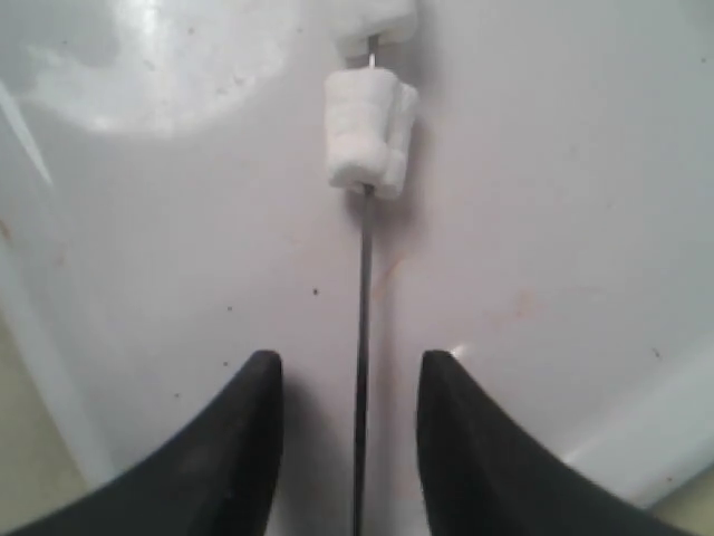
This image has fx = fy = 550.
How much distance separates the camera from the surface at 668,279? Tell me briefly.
Looks like 13.1cm.
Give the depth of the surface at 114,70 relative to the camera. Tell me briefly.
13.6cm, roughly.
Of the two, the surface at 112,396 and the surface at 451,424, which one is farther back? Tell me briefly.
The surface at 112,396.
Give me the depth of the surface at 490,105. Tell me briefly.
13.6cm, roughly.
